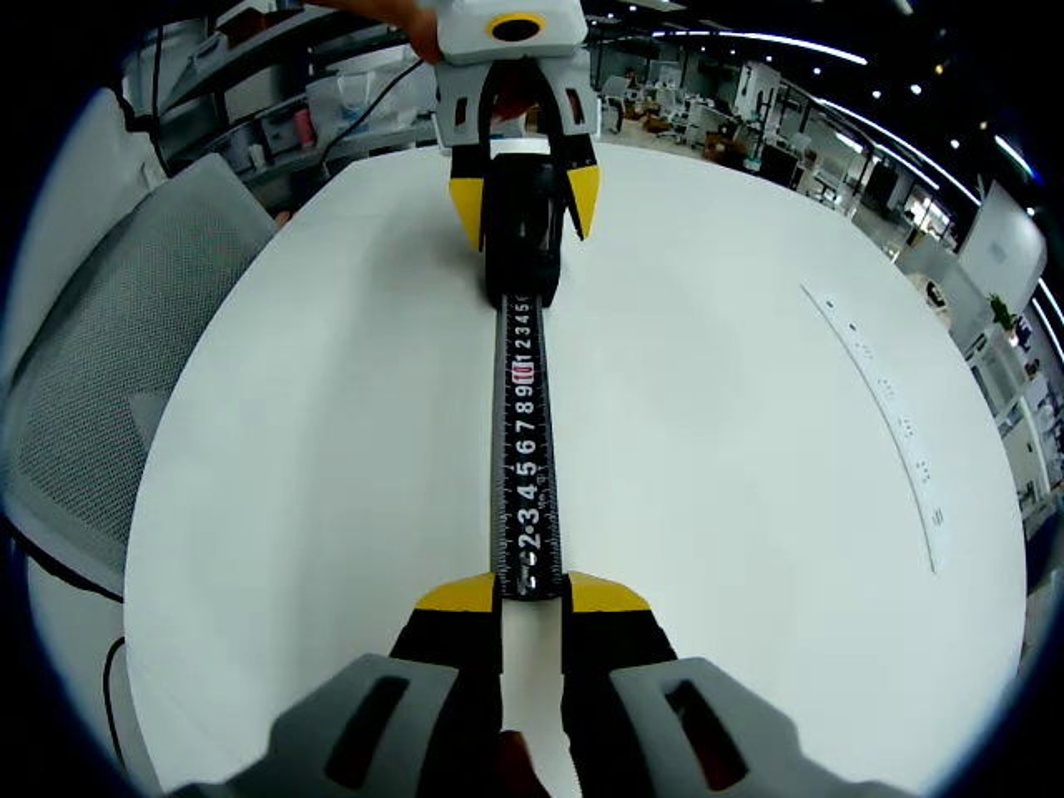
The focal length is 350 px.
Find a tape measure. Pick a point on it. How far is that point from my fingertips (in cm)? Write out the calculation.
Where the fingertips would meet: at (548, 571), depth ≈ 12.5 cm
Tape measure: at (522, 441), depth ≈ 14.6 cm
Ahead = object depth - fingertip depth = 14.6 - 12.5 = 2.1 cm
Right of the fingertips ≈ -1.0 cm
Down from the fingertips ≈ -4.9 cm
Total distance = sqrt(ahead^2 + right^2 + down^2) = sqrt(2.1^2 + (-1.0)^2 + (-4.9)^2) = 5.4 cm
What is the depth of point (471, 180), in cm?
17.2
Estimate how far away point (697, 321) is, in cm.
21.7
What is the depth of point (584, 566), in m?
0.132
